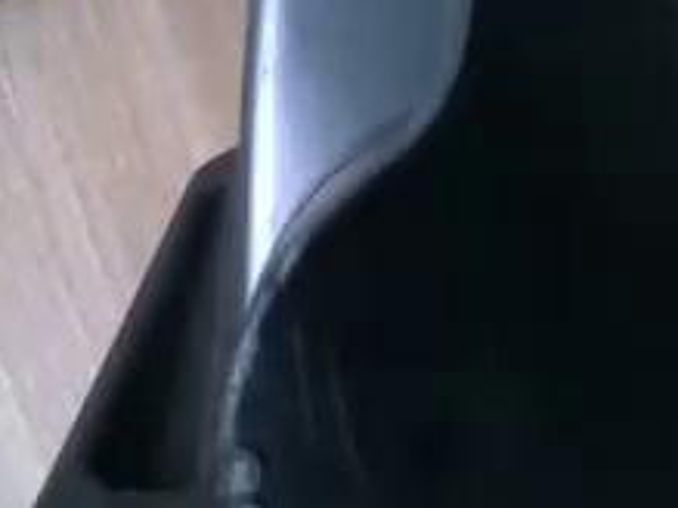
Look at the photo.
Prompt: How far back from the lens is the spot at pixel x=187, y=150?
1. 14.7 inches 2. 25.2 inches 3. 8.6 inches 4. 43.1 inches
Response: 1

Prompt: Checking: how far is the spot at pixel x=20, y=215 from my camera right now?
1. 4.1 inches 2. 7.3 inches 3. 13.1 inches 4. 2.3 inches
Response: 3

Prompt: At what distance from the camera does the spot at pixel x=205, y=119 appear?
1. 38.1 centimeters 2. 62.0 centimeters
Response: 1

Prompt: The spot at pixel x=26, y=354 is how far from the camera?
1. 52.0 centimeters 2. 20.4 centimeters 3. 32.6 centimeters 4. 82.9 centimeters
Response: 3

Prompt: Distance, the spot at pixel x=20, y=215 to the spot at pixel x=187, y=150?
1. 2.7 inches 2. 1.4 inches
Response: 1

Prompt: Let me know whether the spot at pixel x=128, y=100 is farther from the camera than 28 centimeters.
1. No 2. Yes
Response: 2

